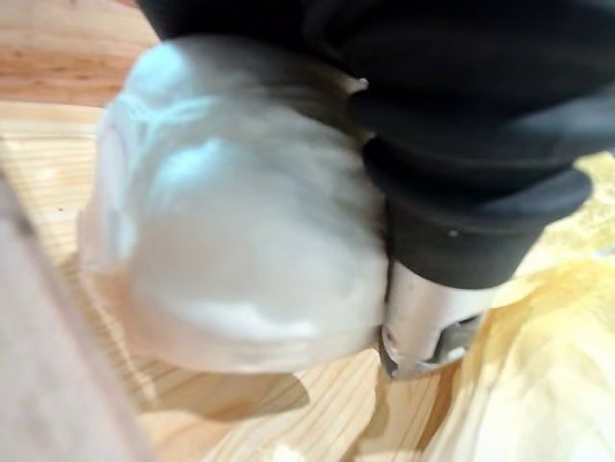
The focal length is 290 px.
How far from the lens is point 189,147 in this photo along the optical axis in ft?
0.228

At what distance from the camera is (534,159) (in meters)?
0.048

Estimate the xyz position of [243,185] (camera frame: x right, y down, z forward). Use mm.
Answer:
(-17, -13, 68)

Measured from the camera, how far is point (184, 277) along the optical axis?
0.243 ft

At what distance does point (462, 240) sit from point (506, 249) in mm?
11

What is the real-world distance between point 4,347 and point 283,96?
0.364 feet

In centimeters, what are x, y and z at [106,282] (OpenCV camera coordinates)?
(-6.2, 1.3, 8.6)

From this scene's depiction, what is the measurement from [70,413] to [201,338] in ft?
0.183

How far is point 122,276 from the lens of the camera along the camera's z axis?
8.2cm

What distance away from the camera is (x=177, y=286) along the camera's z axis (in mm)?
76

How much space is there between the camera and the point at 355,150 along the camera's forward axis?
0.235 feet

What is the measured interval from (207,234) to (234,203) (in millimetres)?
10

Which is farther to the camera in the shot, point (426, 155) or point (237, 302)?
point (237, 302)

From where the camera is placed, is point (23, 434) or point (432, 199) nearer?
point (432, 199)

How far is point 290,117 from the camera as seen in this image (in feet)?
0.231

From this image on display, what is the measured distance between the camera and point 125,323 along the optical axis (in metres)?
0.089

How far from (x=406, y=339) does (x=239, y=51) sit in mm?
84

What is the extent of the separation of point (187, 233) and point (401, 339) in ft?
0.201

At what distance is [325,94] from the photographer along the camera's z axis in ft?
0.245

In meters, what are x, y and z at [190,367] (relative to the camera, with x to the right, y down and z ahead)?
(-0.037, 0.038, 0.087)
